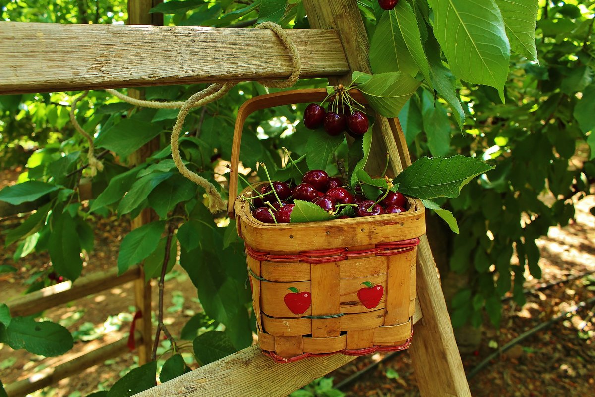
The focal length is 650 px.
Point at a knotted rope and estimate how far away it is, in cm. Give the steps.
Location: (199, 102)
Endpoints: (94, 173), (297, 52)
Size in pixels = √((297 - 94)² + (173 - 52)²) = 236 px
True size ≈ 25.4 cm
Distance = focal length × true size / size in pixels = 650 × 25.4 / 236 = 70.0 cm
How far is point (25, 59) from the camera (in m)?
0.536
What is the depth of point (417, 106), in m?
0.978
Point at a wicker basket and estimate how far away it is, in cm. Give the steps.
Location: (327, 270)
Endpoints: (237, 115), (373, 351)
Size in pixels = √((373 - 237)² + (351 - 115)²) = 272 px
True size ≈ 25.8 cm
Distance = focal length × true size / size in pixels = 650 × 25.8 / 272 = 61.7 cm
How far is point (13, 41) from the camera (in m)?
0.530
